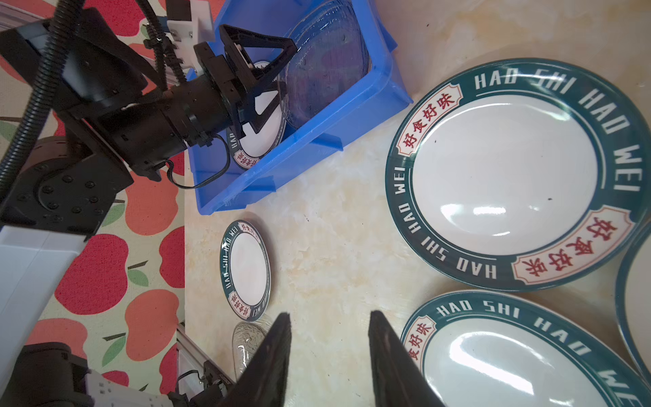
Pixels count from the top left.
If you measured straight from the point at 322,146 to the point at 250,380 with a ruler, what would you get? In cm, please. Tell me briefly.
The distance of the point at 322,146 from the point at 250,380 is about 22.8 cm.
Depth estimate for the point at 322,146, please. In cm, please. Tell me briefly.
The z-distance from the camera to the point at 322,146 is 26.5 cm.
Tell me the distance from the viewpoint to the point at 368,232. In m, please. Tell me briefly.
The distance from the camera to the point at 368,232 is 0.287 m.
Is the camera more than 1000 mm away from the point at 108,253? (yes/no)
no
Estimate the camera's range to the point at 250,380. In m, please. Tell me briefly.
The point at 250,380 lies at roughly 0.060 m from the camera.
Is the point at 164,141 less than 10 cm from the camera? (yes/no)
no
